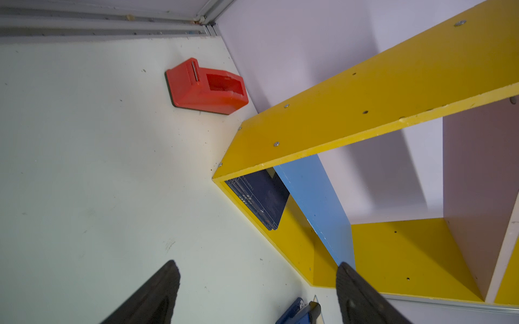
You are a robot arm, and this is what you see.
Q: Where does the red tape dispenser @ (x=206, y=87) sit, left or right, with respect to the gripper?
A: left
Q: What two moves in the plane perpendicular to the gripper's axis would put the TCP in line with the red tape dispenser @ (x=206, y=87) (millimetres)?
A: left: 89 / up: 59
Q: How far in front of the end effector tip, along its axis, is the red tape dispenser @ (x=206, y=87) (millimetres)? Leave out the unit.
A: 284
